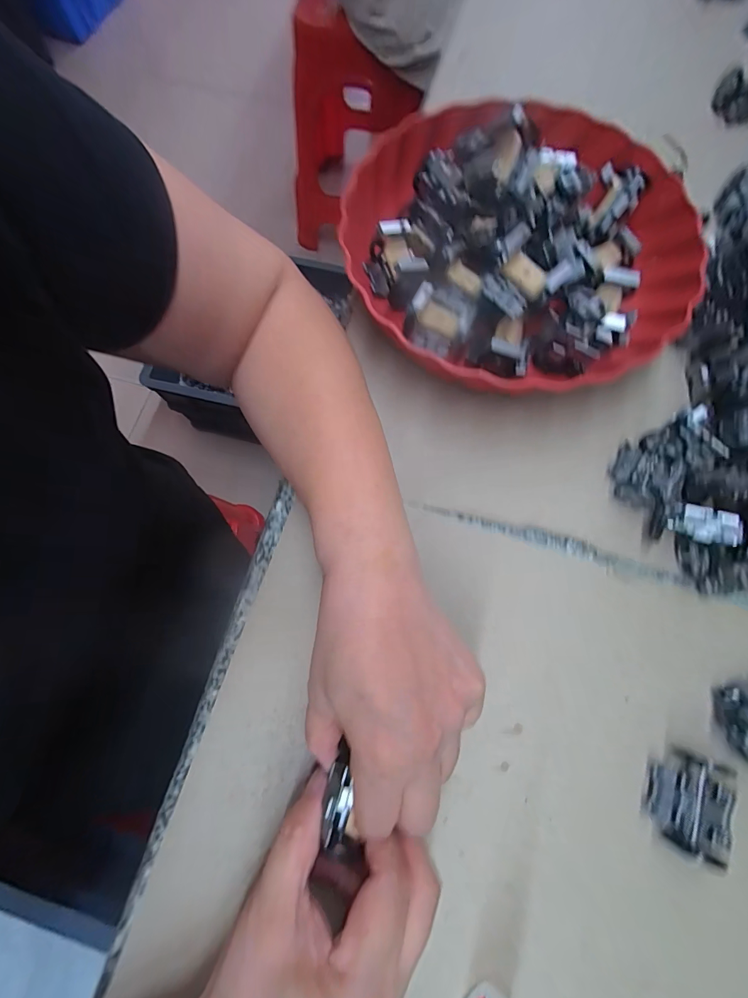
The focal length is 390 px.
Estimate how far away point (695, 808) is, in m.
0.20
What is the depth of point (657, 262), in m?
0.26
